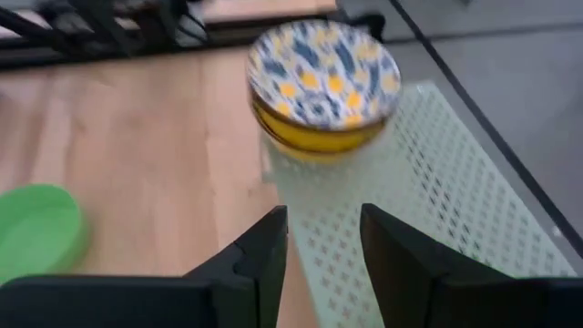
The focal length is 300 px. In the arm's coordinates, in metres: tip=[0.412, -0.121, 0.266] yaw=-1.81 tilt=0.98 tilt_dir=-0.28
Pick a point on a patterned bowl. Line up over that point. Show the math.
Patterned bowl: pixel (324, 76)
Where the gripper would land: (290, 322)
Error right in the image ≈ 0.017 m
Error up in the image ≈ 0.143 m
Image right, in the arm's axes = (cos(yaw), sin(yaw)) = (cos(-1.81), sin(-1.81)) = (-0.237, -0.972)
Image up, in the arm's axes = (-sin(yaw), cos(yaw)) = (0.972, -0.237)
Move = error right × image right + error up × image up = 0.017 × (-0.237, -0.972) + 0.143 × (0.972, -0.237) = (0.135, -0.050) m
New position = tip + move = (0.412, -0.121) + (0.135, -0.050) = (0.547, -0.171) m
Length of the move = √(0.135² + (-0.050)²) = 0.144 m
Lined up before the move (within 0.02 m)? 0.144 ≥ 0.02, so no
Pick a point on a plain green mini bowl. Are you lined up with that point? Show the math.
Plain green mini bowl: pixel (43, 227)
Where the gripper would land: (290, 322)
Error right in the image ≈ -0.307 m
Error up in the image ≈ 0.100 m
Image right, in the arm's axes = (cos(yaw), sin(yaw)) = (cos(-1.81), sin(-1.81)) = (-0.237, -0.972)
Image up, in the arm's axes = (-sin(yaw), cos(yaw)) = (0.972, -0.237)
Move = error right × image right + error up × image up = -0.307 × (-0.237, -0.972) + 0.100 × (0.972, -0.237) = (0.170, 0.275) m
New position = tip + move = (0.412, -0.121) + (0.170, 0.275) = (0.582, 0.154) m
Length of the move = √(0.170² + 0.275²) = 0.323 m
Lined up (within 0.02 m)? 0.323 ≥ 0.02, so no
